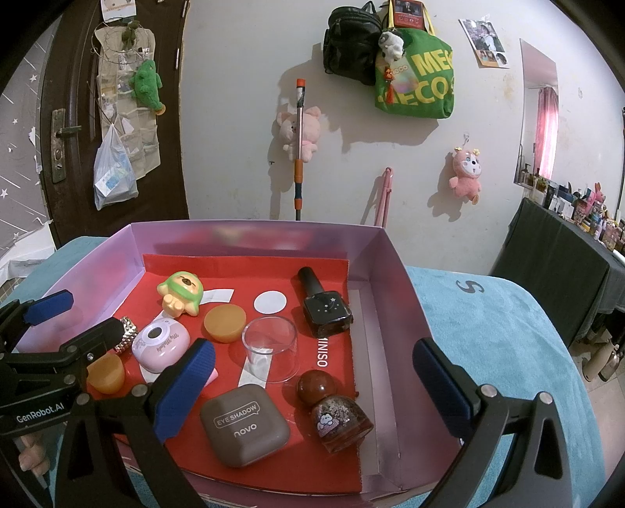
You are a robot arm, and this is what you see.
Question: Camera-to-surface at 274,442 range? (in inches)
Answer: 4.3

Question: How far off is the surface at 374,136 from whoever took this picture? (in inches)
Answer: 35.0

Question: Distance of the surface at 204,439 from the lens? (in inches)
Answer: 4.5

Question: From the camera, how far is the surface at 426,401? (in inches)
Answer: 4.0

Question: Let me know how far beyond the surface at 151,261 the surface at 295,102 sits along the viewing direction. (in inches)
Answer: 23.9

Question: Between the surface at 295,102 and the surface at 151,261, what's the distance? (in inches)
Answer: 37.5

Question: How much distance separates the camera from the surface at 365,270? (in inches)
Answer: 10.0

